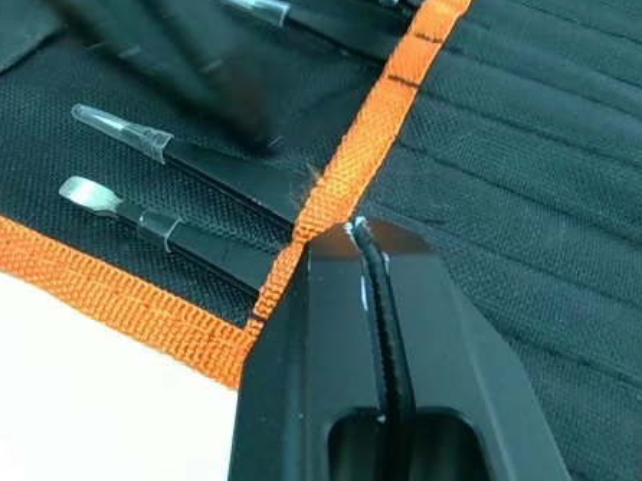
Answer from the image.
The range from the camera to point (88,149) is 11.4 centimeters.
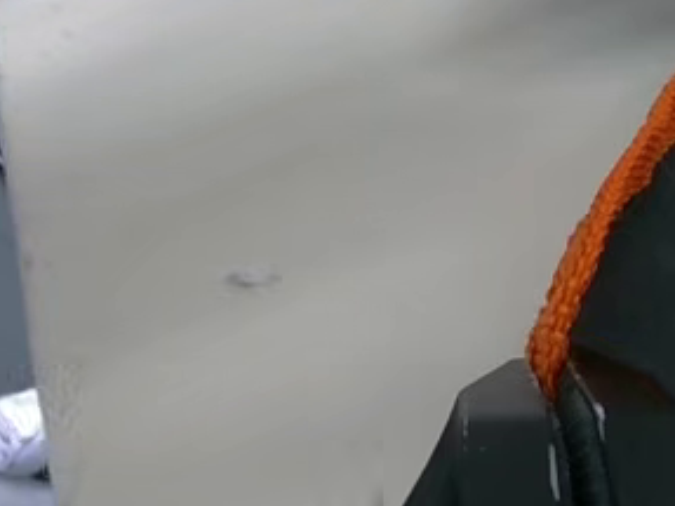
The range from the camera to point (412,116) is 19.8 centimeters.
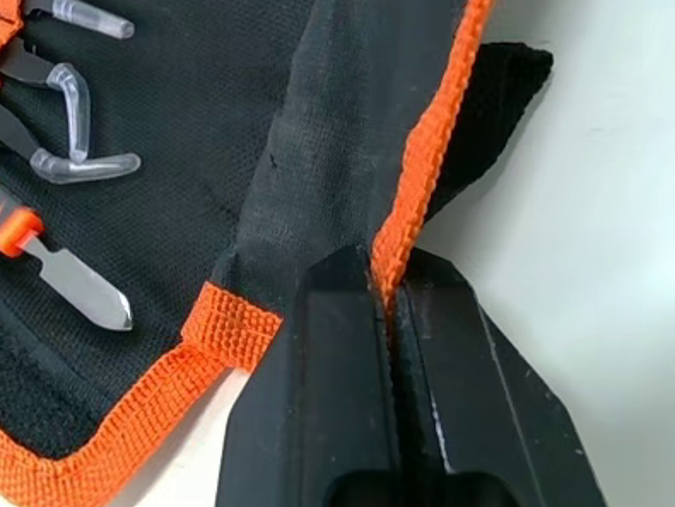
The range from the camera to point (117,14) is 13.4 centimeters.
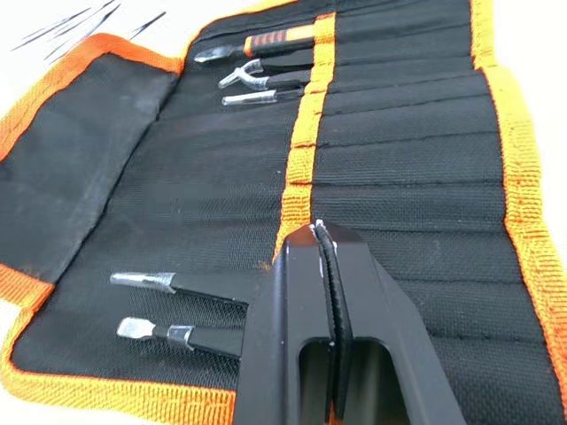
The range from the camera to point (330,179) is 12.2 centimeters.
